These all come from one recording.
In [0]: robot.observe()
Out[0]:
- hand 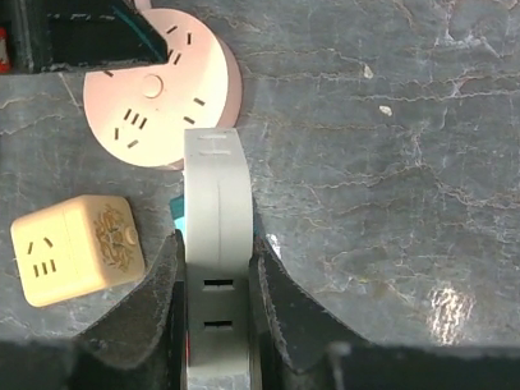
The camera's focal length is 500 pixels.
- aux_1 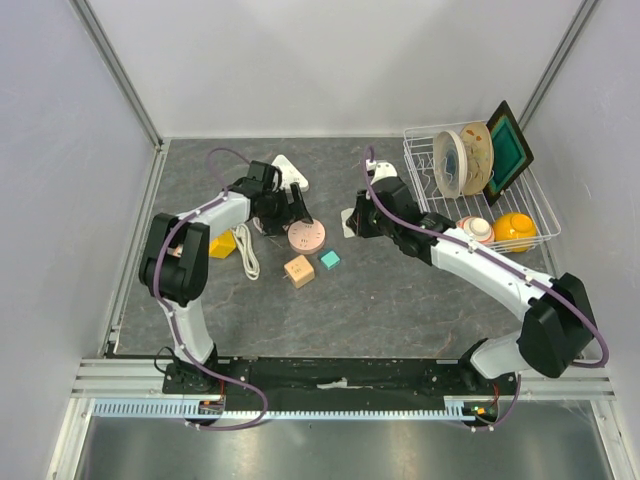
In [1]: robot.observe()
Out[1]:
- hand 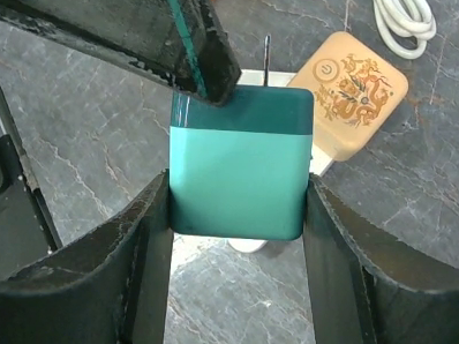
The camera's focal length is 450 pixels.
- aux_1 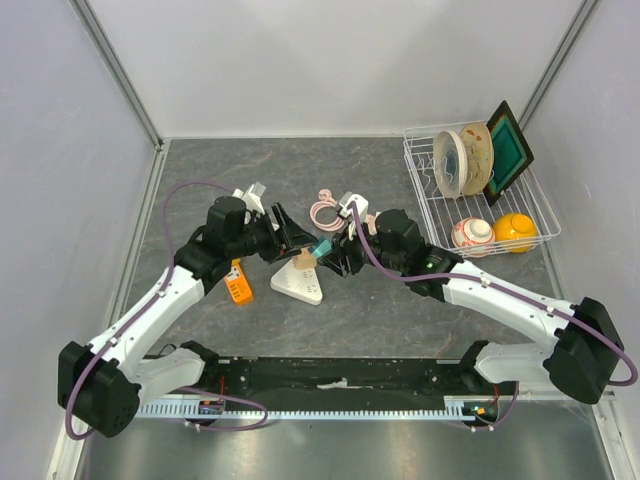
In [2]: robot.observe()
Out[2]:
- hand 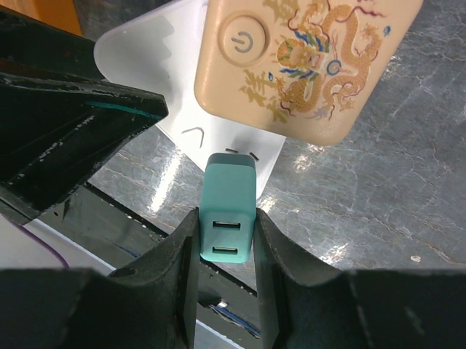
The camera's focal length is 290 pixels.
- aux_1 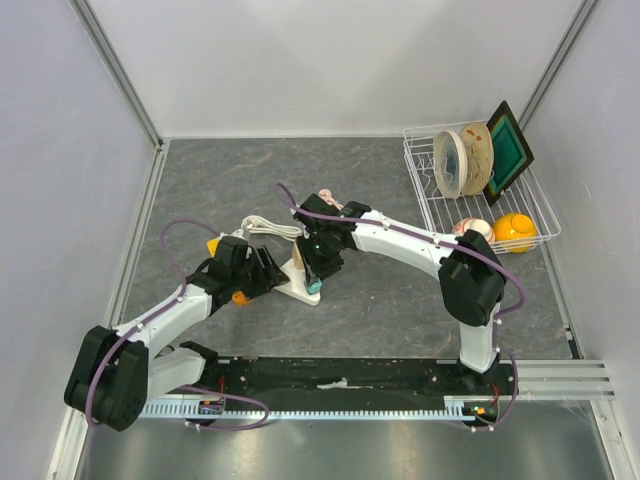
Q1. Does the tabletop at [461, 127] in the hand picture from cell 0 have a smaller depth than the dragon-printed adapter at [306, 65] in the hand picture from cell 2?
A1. nope

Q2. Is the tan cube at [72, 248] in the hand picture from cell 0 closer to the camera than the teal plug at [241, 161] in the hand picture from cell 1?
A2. nope

